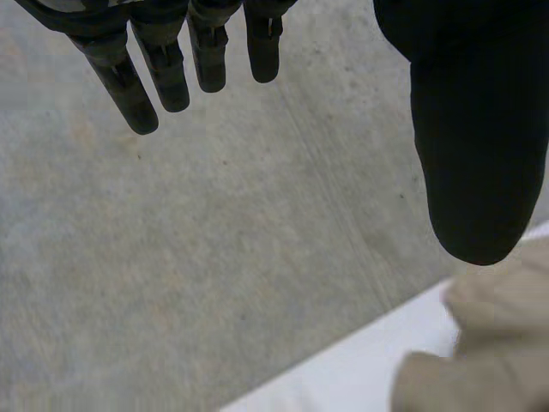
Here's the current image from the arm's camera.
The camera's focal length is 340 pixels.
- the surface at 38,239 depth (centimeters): 45.9
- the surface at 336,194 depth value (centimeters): 53.2
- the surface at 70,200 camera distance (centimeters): 47.0
